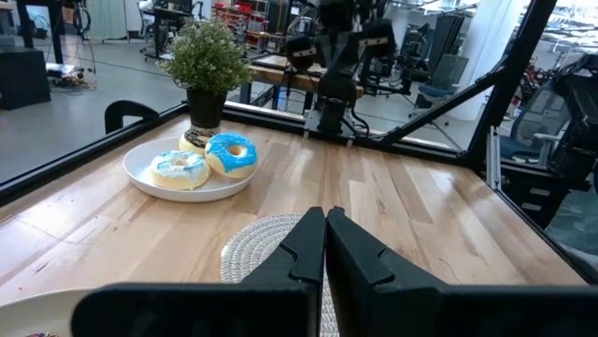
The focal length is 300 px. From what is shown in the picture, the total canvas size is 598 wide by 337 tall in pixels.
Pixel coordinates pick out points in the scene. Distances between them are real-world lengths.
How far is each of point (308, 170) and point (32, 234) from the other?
38.7 centimetres

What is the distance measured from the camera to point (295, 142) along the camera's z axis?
68.2 cm

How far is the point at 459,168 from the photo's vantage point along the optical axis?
733 mm

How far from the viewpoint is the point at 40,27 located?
316.9cm

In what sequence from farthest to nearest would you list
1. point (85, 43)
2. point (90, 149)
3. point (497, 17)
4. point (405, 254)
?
point (85, 43)
point (497, 17)
point (90, 149)
point (405, 254)

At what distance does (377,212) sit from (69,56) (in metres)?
4.294

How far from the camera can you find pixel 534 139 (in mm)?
2636

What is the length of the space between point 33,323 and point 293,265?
25.4 cm

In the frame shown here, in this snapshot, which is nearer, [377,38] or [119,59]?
[377,38]

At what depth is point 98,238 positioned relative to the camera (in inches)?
12.14

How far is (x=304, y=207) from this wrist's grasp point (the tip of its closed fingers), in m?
0.330

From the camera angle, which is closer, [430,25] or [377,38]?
[377,38]

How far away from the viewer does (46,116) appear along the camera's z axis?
246.5cm

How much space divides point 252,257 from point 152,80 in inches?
156.66

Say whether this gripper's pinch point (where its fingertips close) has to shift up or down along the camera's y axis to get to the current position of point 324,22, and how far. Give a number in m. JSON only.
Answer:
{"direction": "up", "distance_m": 0.281}

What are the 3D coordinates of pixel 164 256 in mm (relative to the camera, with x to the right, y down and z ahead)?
(-138, 85, 304)

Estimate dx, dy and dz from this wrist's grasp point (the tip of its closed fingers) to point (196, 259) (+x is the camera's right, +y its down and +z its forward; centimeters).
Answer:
(-11.7, 7.0, 19.7)

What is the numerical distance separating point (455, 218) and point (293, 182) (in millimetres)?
272

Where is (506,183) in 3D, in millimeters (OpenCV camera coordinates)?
(526, 29, 768)

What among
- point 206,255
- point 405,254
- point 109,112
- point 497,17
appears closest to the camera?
point 206,255

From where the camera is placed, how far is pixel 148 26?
4481mm

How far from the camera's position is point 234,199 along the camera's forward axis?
424mm

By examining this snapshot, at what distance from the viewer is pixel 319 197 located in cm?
47.5

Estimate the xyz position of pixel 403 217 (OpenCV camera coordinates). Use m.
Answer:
(0.157, 0.071, 0.466)

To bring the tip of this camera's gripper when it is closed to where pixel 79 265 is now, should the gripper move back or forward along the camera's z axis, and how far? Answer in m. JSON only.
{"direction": "forward", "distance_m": 0.163}

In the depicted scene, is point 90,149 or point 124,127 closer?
point 90,149

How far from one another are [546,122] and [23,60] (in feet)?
14.675
